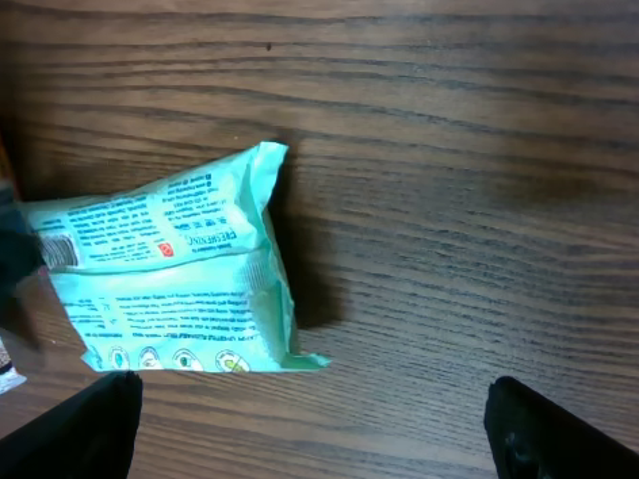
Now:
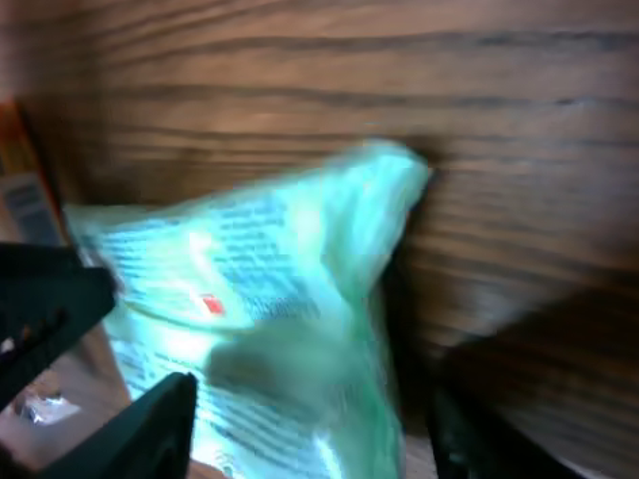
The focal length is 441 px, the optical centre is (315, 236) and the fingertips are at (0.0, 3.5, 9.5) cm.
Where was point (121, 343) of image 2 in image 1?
[77, 306]
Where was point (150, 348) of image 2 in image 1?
[112, 297]
